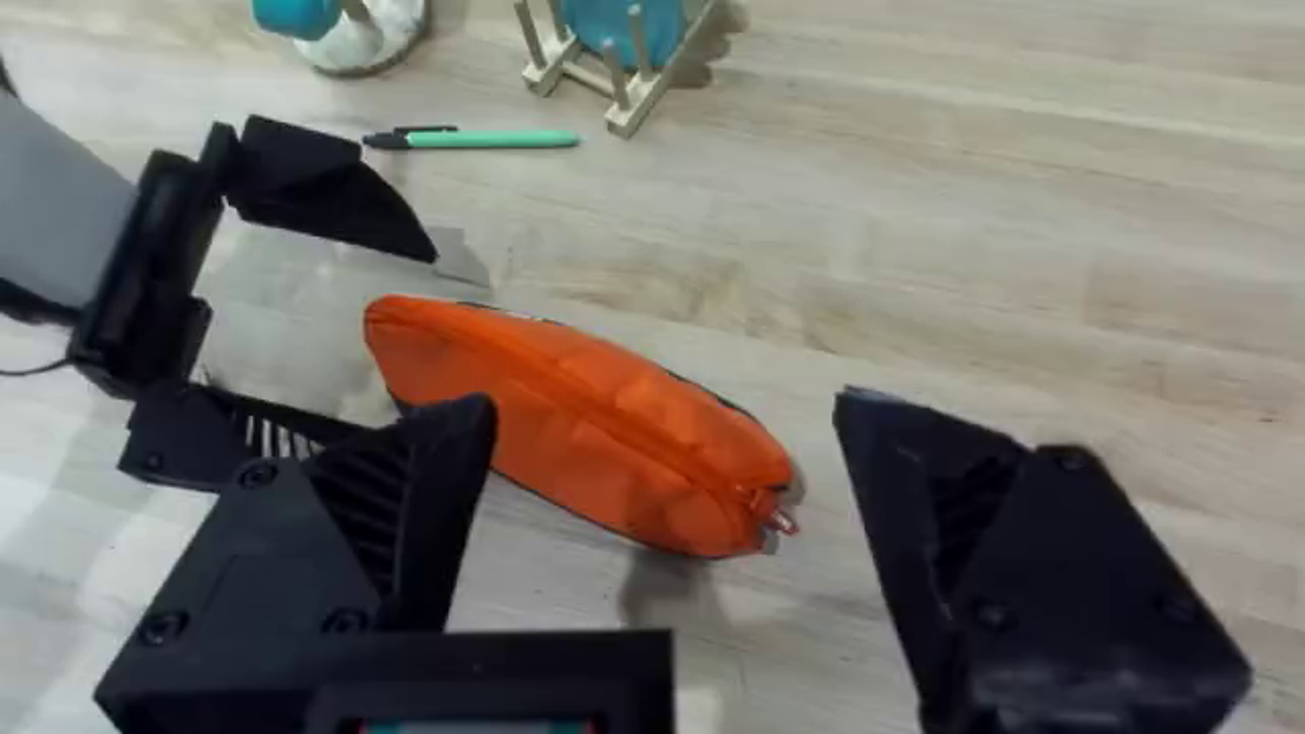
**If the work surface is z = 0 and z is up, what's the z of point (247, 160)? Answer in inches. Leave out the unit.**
4.9

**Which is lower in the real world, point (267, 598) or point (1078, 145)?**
point (1078, 145)

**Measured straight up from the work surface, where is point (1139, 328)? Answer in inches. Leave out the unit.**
0.0

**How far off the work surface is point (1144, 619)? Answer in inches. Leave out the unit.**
12.3

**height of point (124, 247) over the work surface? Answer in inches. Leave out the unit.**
6.2

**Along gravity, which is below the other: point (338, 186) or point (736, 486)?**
point (736, 486)

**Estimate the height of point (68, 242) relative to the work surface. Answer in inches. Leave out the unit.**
6.8

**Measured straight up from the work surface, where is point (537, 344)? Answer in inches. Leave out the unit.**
3.6

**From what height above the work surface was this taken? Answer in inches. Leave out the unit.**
16.0

